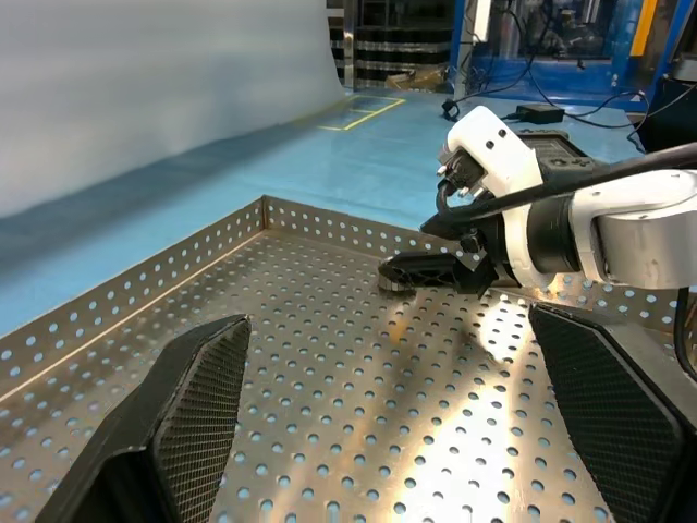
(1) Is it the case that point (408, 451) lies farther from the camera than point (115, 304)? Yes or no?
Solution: no
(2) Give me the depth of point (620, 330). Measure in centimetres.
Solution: 7.8
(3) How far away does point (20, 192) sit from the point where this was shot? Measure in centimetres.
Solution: 50.7
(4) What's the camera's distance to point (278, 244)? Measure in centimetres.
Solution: 43.9
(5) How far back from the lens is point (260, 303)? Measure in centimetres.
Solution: 35.1
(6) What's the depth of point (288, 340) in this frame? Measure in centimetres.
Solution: 31.2
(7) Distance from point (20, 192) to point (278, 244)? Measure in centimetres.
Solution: 33.5
